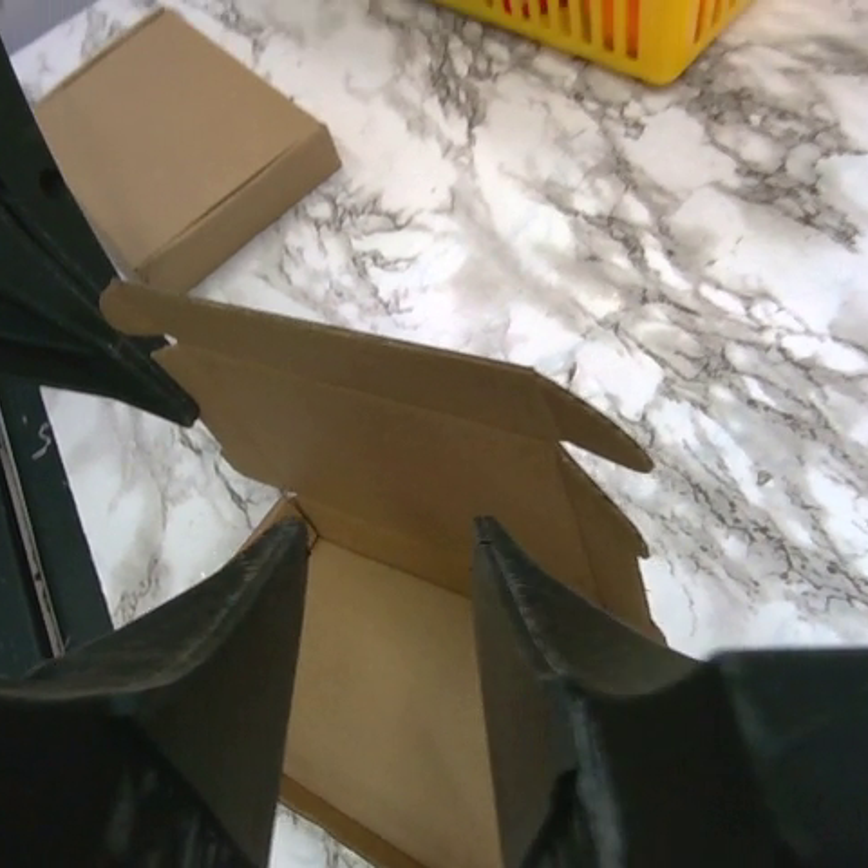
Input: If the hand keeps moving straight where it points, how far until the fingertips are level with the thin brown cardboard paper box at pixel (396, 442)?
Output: Approximately 3.7 centimetres
